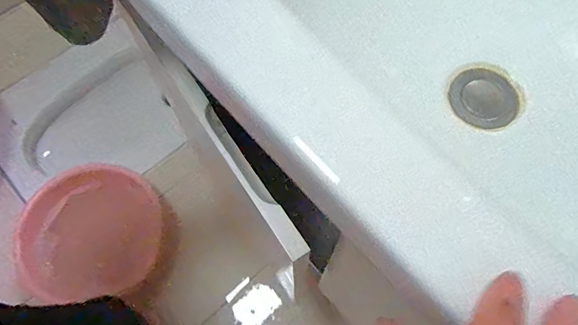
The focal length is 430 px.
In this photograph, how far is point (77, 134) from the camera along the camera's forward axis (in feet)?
3.752

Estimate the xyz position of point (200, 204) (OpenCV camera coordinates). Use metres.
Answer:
(-0.203, 0.097, 0.980)

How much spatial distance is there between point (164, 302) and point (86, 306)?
14.84 inches

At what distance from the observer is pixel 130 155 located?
46.17 inches

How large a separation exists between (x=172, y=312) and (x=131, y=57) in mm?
692

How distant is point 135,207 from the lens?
981 mm

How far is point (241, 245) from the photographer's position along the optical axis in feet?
3.152

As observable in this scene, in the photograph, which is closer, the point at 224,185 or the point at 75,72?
the point at 224,185

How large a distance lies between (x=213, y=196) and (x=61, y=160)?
0.444 meters

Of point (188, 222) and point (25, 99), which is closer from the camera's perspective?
point (188, 222)

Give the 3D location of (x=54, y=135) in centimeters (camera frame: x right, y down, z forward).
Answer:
(-60.6, -7.0, 113.0)

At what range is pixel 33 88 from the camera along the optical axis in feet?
3.736

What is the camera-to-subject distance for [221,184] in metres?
0.984

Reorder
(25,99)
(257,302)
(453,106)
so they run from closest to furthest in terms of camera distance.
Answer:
(453,106), (257,302), (25,99)

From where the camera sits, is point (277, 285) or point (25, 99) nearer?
point (277, 285)

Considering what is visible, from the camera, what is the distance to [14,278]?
91.2cm

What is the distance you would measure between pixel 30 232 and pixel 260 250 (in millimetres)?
490

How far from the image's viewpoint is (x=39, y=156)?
110.1cm

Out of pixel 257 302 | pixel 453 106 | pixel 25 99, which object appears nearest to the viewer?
pixel 453 106

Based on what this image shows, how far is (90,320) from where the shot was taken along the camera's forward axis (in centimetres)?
58.2

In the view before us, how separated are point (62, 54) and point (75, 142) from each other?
0.248 m

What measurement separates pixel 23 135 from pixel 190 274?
572 millimetres

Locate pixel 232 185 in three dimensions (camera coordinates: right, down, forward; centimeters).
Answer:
(-13.0, 5.3, 97.7)
